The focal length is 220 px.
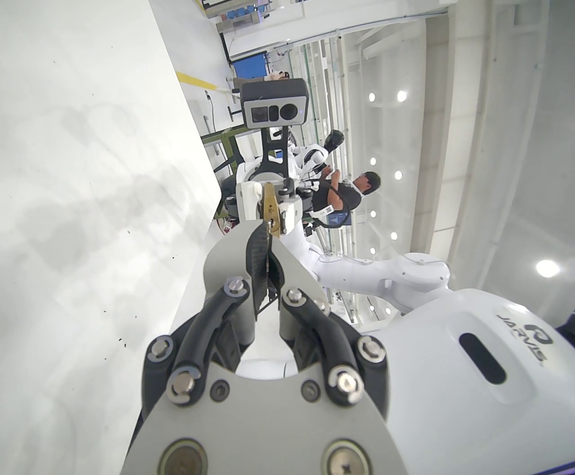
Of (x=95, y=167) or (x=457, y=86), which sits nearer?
(x=95, y=167)

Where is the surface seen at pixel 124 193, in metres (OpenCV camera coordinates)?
(-0.192, -0.060, 0.273)

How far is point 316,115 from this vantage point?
16.917ft

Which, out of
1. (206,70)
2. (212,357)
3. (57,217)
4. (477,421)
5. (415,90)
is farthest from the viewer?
(415,90)

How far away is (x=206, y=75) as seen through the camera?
3.123 m

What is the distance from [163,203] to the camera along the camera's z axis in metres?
0.357

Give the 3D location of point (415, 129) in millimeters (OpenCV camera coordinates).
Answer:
(2577, -1978, 3707)

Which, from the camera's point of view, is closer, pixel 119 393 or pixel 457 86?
pixel 119 393

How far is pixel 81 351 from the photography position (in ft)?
0.578

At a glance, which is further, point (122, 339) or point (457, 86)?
point (457, 86)

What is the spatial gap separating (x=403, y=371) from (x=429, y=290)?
22.5 centimetres

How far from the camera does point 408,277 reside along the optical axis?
464mm

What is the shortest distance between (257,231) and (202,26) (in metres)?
5.058

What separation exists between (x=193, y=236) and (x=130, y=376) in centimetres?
26.7

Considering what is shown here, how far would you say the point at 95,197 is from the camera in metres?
0.227

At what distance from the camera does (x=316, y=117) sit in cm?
515.6

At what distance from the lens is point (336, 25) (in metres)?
3.630

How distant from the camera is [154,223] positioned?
32.3cm

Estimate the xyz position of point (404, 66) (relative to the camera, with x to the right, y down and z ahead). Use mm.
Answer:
(2307, -3004, 3508)

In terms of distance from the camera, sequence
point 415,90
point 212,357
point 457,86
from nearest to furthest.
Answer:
1. point 212,357
2. point 457,86
3. point 415,90

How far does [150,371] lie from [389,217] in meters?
5.904

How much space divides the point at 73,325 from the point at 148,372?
0.174m

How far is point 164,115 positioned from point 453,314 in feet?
2.007
